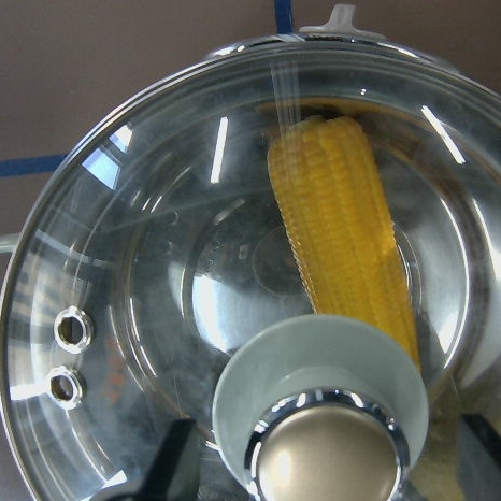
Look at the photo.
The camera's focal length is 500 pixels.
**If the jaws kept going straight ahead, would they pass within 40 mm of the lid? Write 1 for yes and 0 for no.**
0

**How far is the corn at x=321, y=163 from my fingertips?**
108 mm.

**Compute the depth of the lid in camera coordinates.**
256 mm.

